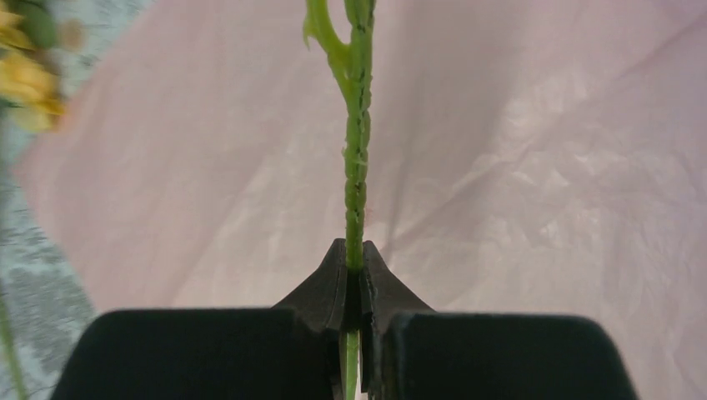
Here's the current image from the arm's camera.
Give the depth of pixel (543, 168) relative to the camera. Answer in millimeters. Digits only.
226
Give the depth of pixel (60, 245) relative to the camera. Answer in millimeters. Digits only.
328
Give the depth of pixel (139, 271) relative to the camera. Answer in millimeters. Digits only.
308
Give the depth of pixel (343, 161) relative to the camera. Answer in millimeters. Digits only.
257
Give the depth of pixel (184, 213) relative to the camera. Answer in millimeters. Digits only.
292
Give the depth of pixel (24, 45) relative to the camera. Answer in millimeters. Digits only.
303
